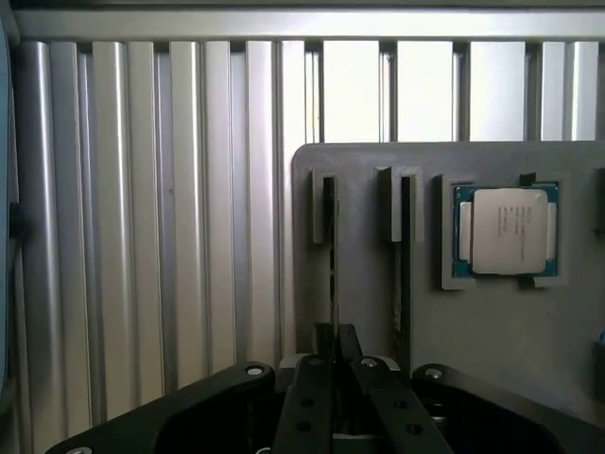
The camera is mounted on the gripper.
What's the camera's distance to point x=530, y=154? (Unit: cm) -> About 19.2 centimeters from the camera.
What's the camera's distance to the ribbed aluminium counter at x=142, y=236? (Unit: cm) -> About 19.8 centimeters from the camera.
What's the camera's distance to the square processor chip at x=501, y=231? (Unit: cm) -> About 17.9 centimeters from the camera.
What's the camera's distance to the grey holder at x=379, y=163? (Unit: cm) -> About 19.1 centimeters from the camera.
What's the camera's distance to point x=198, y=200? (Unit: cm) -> About 19.8 centimeters from the camera.
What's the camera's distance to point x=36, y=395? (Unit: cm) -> About 19.7 centimeters from the camera.
